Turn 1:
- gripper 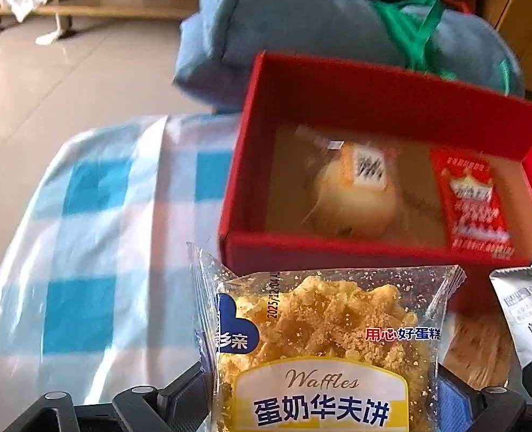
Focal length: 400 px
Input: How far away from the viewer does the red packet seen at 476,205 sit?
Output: 29 centimeters.
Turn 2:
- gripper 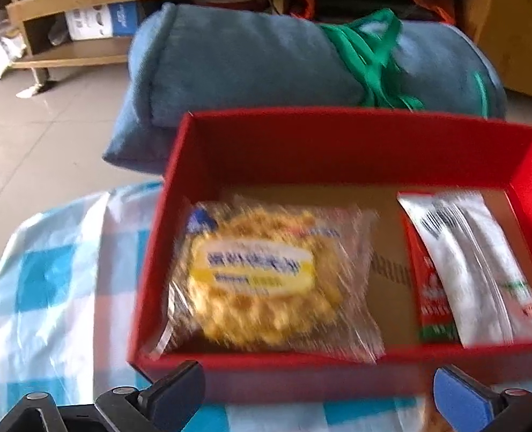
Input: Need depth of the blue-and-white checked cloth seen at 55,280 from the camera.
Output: 28 centimeters.
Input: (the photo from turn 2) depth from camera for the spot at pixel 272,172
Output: 31 centimeters.
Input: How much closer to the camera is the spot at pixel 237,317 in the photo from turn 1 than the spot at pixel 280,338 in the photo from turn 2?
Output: 5 centimeters.
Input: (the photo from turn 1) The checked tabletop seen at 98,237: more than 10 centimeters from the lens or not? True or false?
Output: True.
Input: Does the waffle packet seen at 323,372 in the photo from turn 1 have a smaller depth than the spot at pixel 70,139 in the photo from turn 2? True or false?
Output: True.
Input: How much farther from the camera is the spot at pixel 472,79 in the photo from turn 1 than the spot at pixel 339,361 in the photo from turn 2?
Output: 21 centimeters.
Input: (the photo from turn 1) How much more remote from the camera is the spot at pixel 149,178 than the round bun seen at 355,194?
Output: 6 centimeters.
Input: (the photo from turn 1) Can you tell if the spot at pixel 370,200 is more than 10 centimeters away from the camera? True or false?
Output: True.
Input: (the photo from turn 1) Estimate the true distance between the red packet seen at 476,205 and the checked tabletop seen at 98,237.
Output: 29 centimeters.
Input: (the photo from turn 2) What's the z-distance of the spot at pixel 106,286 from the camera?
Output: 27 centimeters.
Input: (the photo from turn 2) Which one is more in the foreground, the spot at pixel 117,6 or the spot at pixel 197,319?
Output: The spot at pixel 197,319.
